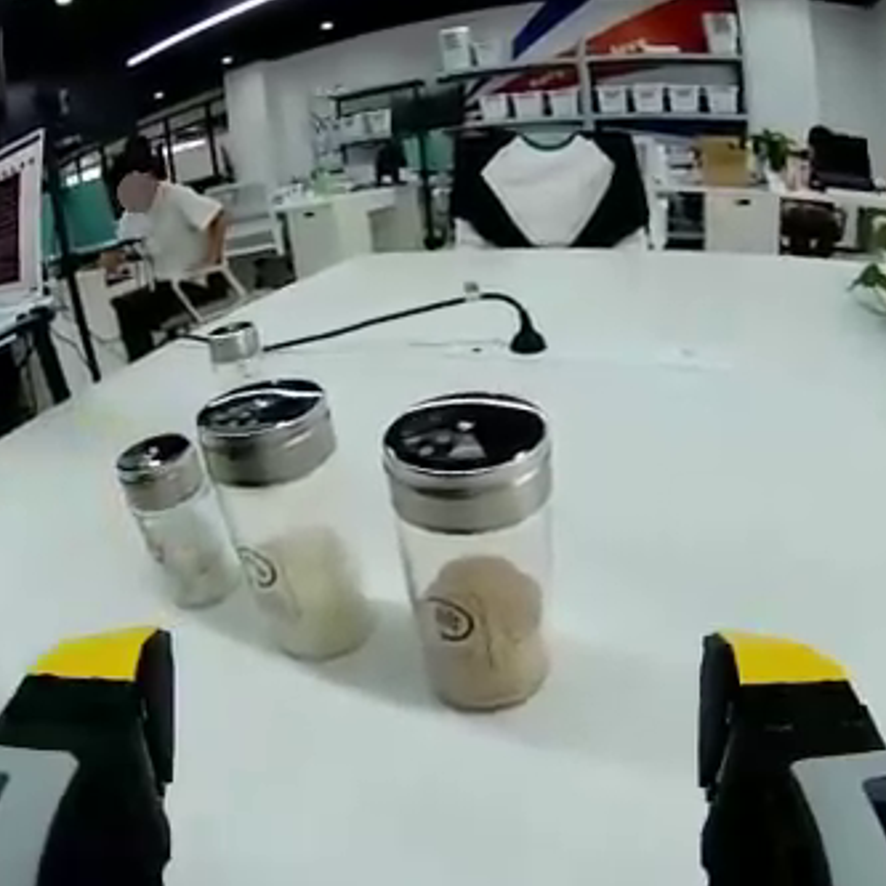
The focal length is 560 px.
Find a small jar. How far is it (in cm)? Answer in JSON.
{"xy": [469, 469], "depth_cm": 15.6}
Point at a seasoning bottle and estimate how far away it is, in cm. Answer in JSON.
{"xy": [160, 469], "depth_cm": 24.3}
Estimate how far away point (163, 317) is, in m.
2.237
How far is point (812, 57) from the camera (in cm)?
334.4
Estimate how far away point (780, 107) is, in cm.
362.0
